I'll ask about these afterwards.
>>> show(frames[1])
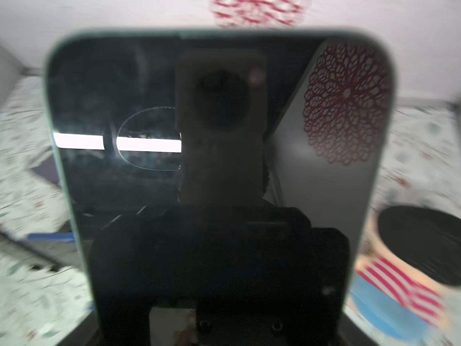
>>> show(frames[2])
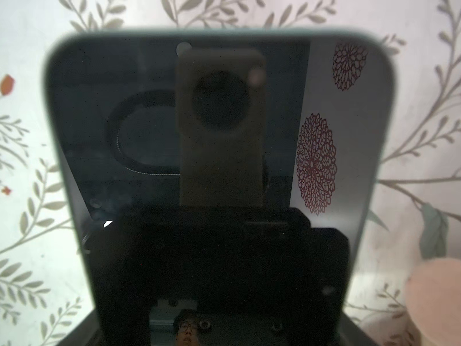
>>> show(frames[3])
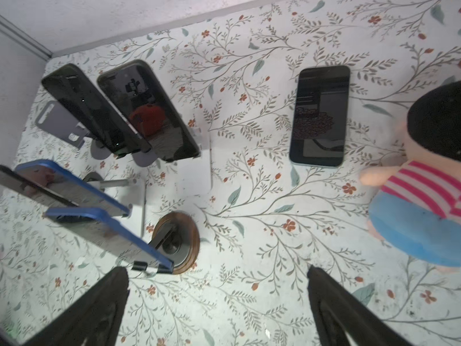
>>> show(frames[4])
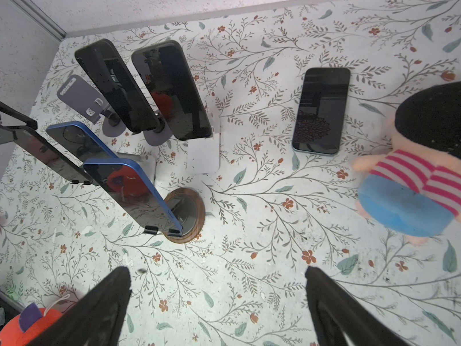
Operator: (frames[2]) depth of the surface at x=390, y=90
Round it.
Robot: The surface at x=390, y=90 sits about 9 centimetres away.
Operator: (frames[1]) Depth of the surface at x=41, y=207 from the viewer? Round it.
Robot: 40 centimetres, roughly.
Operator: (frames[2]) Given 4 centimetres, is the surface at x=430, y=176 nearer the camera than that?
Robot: no
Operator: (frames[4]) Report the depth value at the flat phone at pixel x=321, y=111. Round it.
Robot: 33 centimetres or so.
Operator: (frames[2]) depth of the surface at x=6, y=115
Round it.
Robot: It's 8 centimetres away.
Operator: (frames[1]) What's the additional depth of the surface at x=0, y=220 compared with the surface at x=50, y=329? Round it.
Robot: 7 centimetres more distance.
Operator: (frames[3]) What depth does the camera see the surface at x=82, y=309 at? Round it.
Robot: Maybe 6 centimetres.
